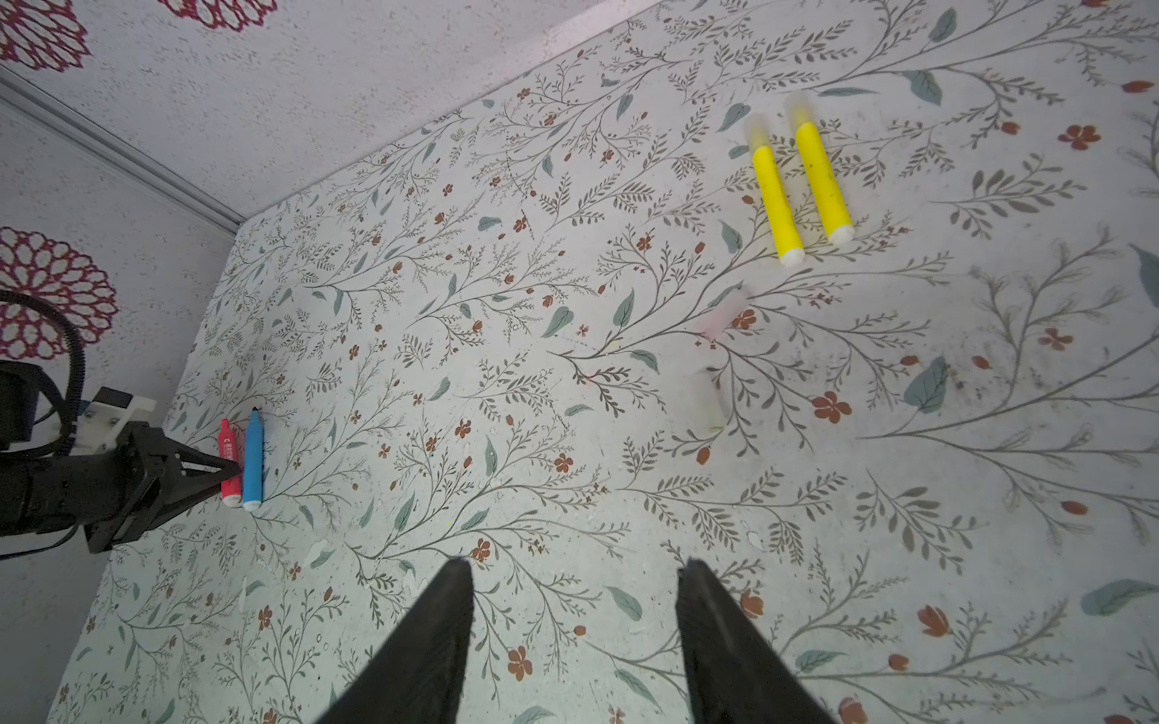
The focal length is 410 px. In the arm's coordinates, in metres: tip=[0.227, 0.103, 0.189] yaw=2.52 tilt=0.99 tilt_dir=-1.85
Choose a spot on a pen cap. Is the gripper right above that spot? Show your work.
Pen cap: at (754, 124)
Going straight down, the gripper lands at: (708, 566)
Error right in the image ≈ 0.082 m
Error up in the image ≈ 0.302 m
Image right, in the arm's axes = (cos(yaw), sin(yaw)) = (cos(2.52), sin(2.52)) = (-0.813, 0.582)
Image up, in the arm's axes = (-sin(yaw), cos(yaw)) = (-0.582, -0.813)
Move = error right * image right + error up * image up = 0.082 * (-0.813, 0.582) + 0.302 * (-0.582, -0.813) = (-0.242, -0.198) m
Goal = tip + move = (0.227, 0.103) + (-0.242, -0.198) = (-0.015, -0.095) m
Distance to move = sqrt((-0.242)^2 + (-0.198)^2) = 0.313 m
Lined up (within 0.02 m)? 0.313 >= 0.02, so no
